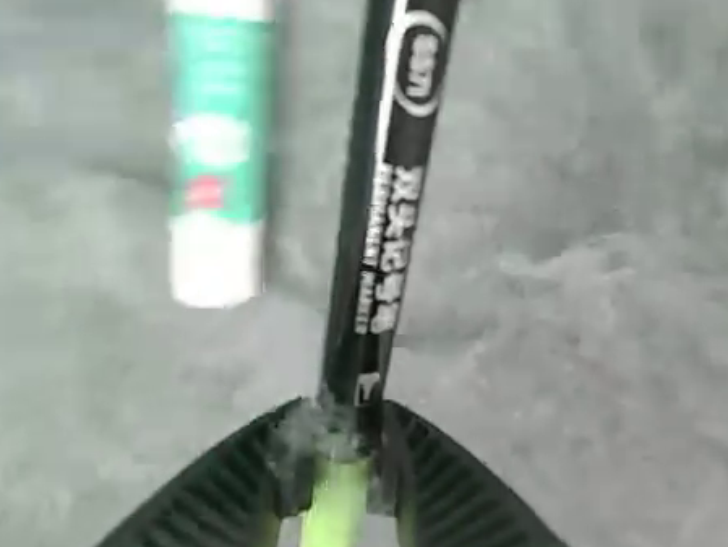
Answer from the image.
In the depth comparison of the black pen at 388,211 and the spot at pixel 613,278, the closer one is the black pen at 388,211.
From the lens, the spot at pixel 91,164 is about 0.203 metres away.
The camera sees the spot at pixel 540,215 at a depth of 0.205 metres.
